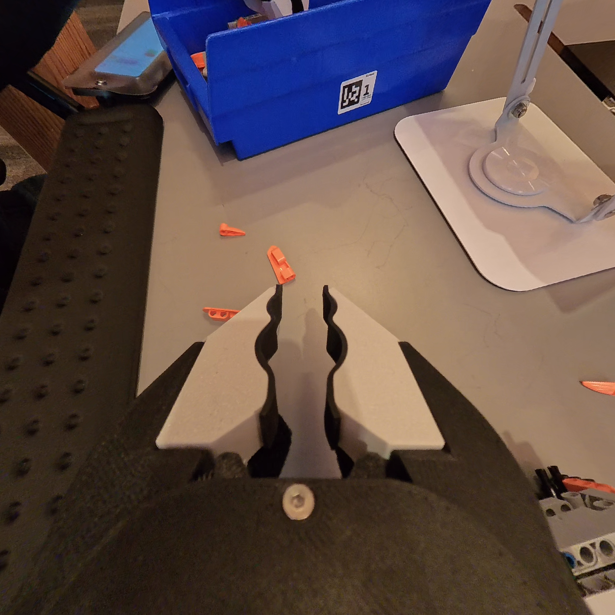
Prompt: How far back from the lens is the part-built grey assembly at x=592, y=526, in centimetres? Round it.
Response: 11 cm

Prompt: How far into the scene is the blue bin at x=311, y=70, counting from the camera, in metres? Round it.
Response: 0.24 m

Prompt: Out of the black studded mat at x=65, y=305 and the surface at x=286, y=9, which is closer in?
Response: The black studded mat at x=65, y=305

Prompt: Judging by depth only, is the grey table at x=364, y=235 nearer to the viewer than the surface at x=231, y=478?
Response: No

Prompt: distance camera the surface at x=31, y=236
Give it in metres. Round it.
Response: 0.22 m

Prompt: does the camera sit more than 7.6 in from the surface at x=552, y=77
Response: Yes

